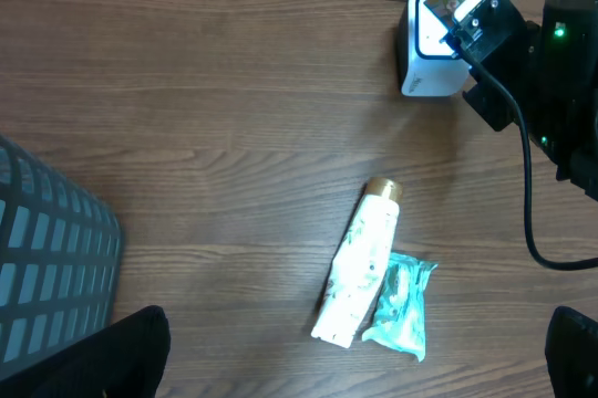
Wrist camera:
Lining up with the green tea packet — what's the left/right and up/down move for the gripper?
5.2cm to the right / 25.4cm down
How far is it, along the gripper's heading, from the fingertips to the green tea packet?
approx. 24.2cm
